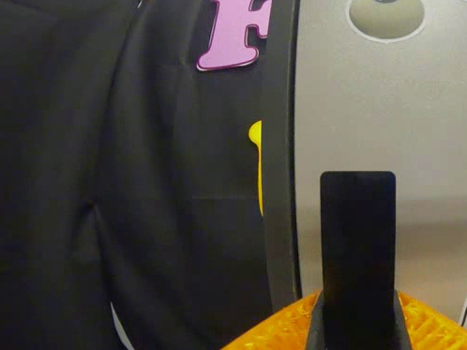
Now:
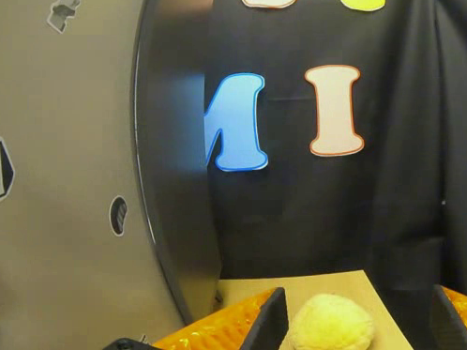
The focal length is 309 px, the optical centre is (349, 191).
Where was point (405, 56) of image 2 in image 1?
out of view
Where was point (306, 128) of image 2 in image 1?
out of view
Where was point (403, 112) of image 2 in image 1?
out of view
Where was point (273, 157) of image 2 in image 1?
out of view
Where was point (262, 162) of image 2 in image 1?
hidden
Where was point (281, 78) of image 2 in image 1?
out of view
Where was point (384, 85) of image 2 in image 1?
out of view
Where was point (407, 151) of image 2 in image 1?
out of view
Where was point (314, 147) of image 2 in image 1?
out of view
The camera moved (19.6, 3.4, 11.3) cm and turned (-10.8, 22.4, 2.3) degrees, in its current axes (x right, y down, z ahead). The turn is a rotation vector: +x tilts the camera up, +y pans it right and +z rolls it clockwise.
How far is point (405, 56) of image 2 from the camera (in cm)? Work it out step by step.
In image 1: out of view, so can't triangulate
Depth by eye ≈ 81.4 cm
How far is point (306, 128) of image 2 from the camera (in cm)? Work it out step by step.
In image 1: out of view, so can't triangulate
Depth by eye ≈ 80.7 cm
